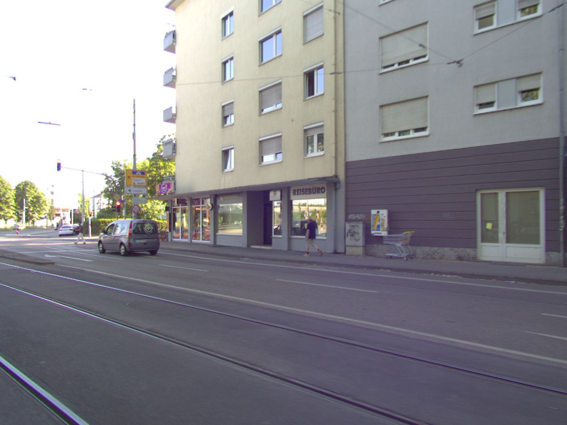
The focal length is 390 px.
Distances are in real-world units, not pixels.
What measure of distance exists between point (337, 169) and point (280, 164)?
3978 mm

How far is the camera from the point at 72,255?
21.1 meters

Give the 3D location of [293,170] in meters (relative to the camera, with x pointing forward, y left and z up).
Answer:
(19.10, -0.48, 2.04)

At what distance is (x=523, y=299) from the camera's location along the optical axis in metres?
8.87

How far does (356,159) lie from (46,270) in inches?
499

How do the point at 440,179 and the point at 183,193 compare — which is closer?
the point at 440,179

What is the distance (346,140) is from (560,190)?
7727 mm

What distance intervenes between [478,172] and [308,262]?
23.7ft

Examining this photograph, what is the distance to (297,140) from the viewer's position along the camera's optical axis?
18.9 meters

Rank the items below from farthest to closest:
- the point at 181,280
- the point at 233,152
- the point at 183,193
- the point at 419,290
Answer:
the point at 183,193 → the point at 233,152 → the point at 181,280 → the point at 419,290

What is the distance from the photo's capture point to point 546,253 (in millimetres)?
12471

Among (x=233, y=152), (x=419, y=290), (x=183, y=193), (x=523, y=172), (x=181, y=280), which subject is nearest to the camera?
(x=419, y=290)

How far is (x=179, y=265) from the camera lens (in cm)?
1661

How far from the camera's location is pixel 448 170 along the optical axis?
1423cm

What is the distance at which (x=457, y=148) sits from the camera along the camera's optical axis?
46.2 ft

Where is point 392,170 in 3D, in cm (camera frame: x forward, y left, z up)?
(1551, -432, 160)

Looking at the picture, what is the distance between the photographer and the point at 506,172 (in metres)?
13.1

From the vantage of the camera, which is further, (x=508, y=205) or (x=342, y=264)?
(x=342, y=264)

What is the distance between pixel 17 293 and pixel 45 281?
6.79 ft

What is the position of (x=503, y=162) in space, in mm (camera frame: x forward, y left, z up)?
(13122, -7257, 1600)

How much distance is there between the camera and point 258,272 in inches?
552

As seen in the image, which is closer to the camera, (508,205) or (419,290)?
(419,290)

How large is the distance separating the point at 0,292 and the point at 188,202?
1845 centimetres
